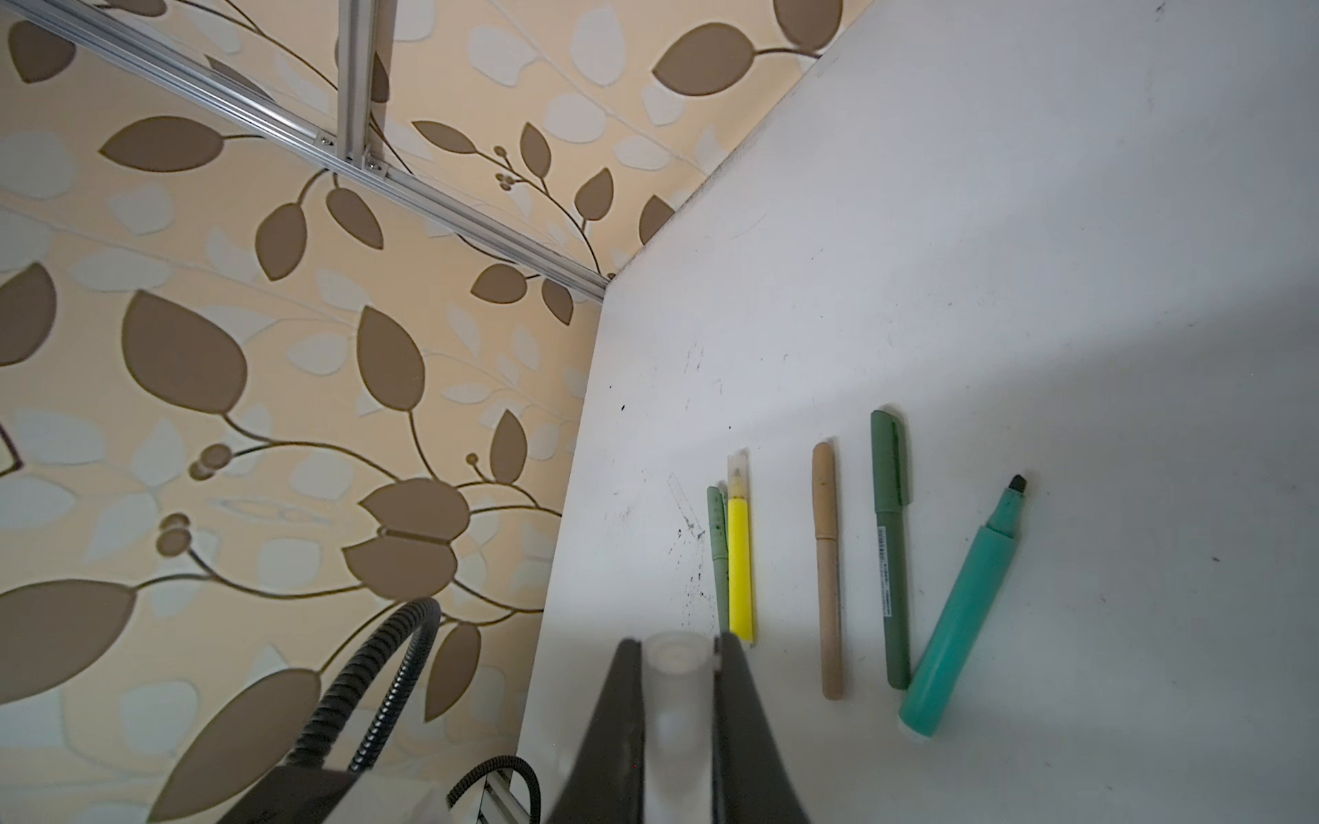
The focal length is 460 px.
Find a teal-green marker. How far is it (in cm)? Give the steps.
Position in the image: (991, 553)
Opposite edges: (912, 731), (1024, 478)
Size in the image = √((1024 − 912)² + (731 − 478)²) = 277 px
Actual size ≈ 12.1 cm
Depth = focal length × actual size / size in the image = 460 × 12.1 / 277 = 20.1 cm
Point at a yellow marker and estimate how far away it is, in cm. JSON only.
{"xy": [739, 516], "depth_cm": 35.1}
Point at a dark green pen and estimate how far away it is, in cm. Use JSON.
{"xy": [886, 427], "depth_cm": 27.3}
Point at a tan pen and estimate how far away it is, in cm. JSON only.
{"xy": [821, 459], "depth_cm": 30.2}
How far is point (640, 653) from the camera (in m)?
0.09
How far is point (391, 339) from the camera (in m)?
0.66
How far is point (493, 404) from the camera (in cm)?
72.7
